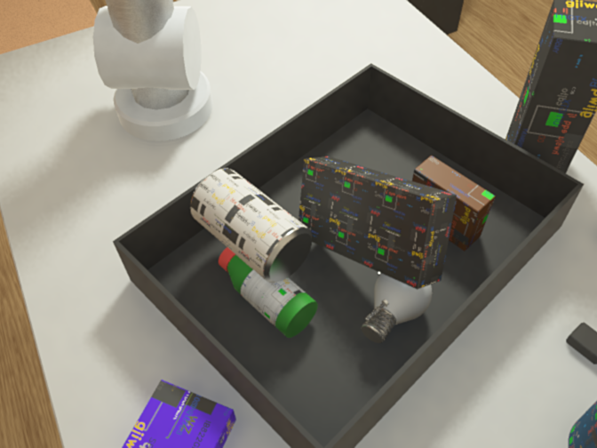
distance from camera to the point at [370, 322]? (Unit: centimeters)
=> 58.3 cm
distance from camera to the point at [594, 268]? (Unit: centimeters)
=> 66.1 cm
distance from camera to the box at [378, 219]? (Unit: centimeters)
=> 57.1 cm
